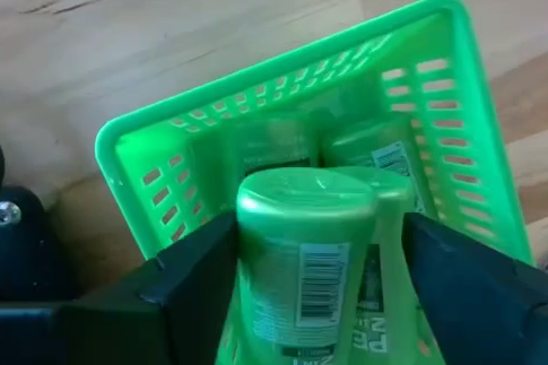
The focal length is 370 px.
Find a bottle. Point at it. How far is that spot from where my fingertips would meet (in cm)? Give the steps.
Where the fingertips would meet: pixel (319, 230), depth ≈ 11.0 cm
Bottle: pixel (304, 207), depth ≈ 8.5 cm
Ahead = object depth - fingertip depth = 8.5 - 11.0 = -2.5 cm
Right of the fingertips ≈ -0.6 cm
Down from the fingertips ≈ -0.9 cm
Distance = sqrt(ahead^2 + right^2 + down^2) = sqrt((-2.5)^2 + (-0.6)^2 + (-0.9)^2) = 2.7 cm
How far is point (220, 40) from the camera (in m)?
0.159
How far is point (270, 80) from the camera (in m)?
0.116
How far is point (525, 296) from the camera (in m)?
0.058
